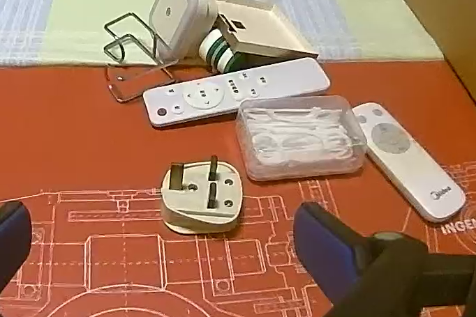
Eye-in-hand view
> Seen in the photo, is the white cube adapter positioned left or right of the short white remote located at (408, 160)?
left
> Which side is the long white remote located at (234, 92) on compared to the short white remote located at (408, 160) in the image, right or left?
left
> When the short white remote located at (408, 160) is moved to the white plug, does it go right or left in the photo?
left
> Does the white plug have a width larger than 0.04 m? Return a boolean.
True
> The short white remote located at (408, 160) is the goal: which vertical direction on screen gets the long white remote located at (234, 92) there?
down
